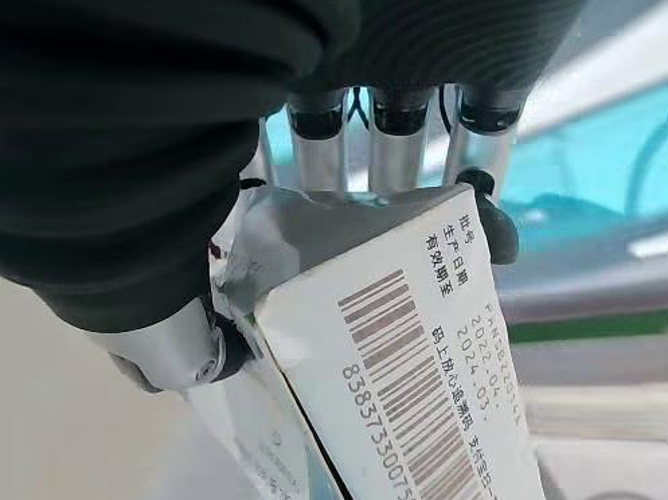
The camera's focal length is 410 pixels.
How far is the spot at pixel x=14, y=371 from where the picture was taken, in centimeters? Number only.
48.3
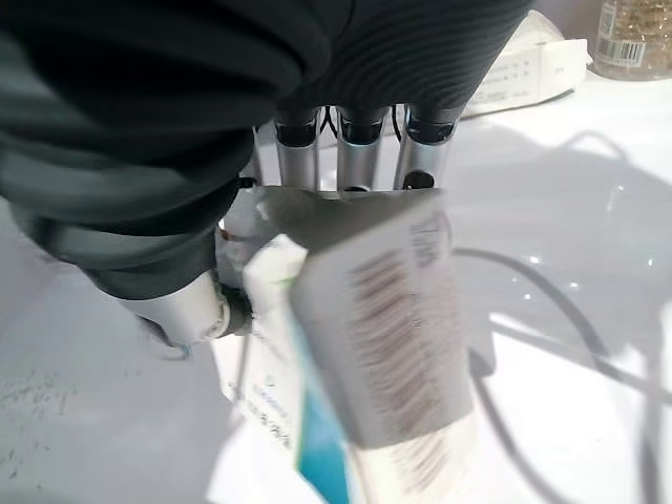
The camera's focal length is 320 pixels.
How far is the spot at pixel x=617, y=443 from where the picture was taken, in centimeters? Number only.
10.1
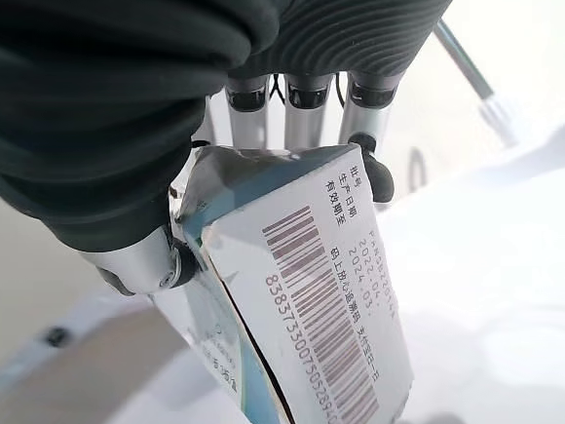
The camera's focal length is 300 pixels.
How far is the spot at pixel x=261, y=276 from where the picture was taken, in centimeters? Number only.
6.6
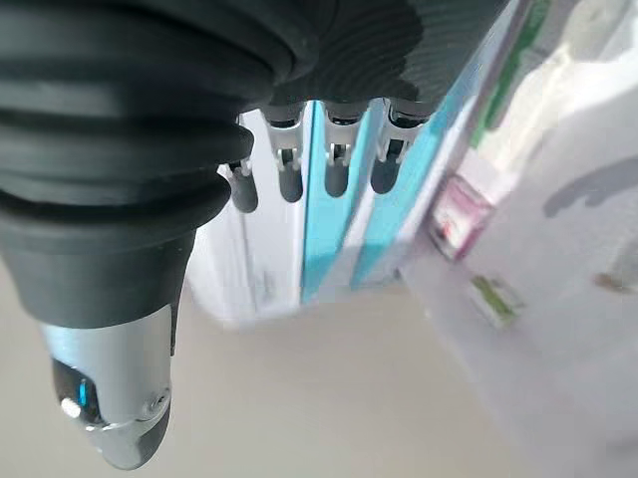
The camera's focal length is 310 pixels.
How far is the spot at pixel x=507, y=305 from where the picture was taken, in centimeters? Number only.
44.4
